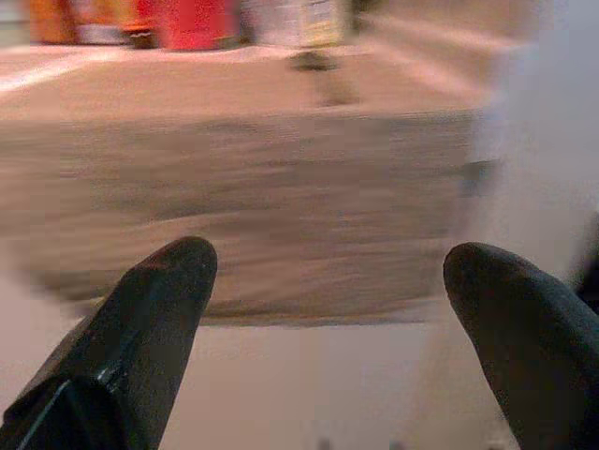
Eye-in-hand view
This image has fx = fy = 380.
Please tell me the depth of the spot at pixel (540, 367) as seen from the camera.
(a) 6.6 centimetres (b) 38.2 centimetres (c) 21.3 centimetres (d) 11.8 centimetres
a
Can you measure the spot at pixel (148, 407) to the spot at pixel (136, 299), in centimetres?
1.9 centimetres
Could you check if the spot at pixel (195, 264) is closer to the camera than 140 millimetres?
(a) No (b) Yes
b
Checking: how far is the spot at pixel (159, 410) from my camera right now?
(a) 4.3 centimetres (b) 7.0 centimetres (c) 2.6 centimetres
b
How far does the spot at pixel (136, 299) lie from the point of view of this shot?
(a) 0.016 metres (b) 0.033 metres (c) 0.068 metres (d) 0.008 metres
c
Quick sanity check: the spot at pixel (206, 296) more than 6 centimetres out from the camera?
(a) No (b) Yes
b
